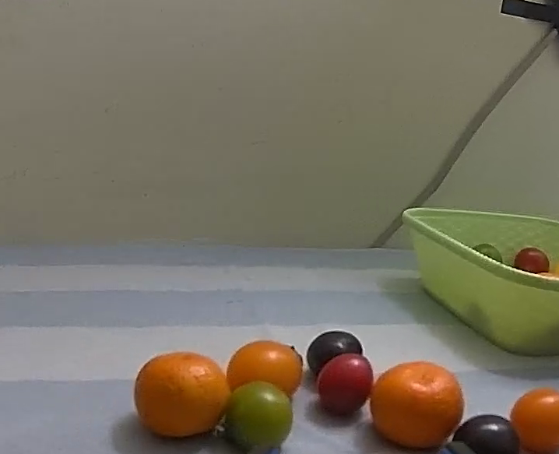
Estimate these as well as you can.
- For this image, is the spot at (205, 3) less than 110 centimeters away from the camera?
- yes
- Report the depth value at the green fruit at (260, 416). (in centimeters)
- 20.5 centimeters
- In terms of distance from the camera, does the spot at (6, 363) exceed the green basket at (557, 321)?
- no
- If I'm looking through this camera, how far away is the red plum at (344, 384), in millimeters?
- 235 millimeters
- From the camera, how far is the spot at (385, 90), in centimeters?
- 50.5 centimeters
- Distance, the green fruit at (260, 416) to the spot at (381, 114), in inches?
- 14.4 inches
